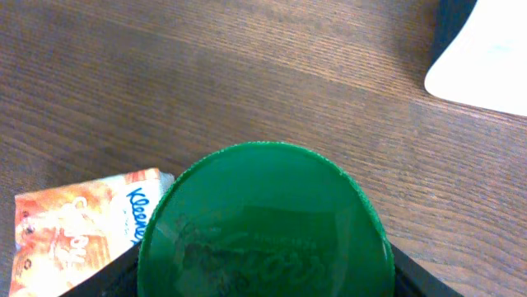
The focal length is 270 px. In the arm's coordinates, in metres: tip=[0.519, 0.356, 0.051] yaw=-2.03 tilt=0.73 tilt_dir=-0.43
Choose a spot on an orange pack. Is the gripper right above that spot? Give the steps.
Orange pack: at (81, 221)
Spot straight below the gripper: (260, 246)
Offset right in the image ≈ -0.086 m
Offset up in the image ≈ 0.008 m
Image right, in the arm's axes = (cos(yaw), sin(yaw)) = (cos(-2.03), sin(-2.03)) = (-0.443, -0.896)
Image up, in the arm's axes = (-sin(yaw), cos(yaw)) = (0.896, -0.443)
Move = offset right · image right + offset up · image up = -0.086 · (-0.443, -0.896) + 0.008 · (0.896, -0.443) = (0.045, 0.074) m
Target = tip + move = (0.519, 0.356) + (0.045, 0.074) = (0.564, 0.430) m
Distance to move = √(0.045² + 0.074²) = 0.087 m
Lined up (within 0.02 m)? 0.087 ≥ 0.02, so no
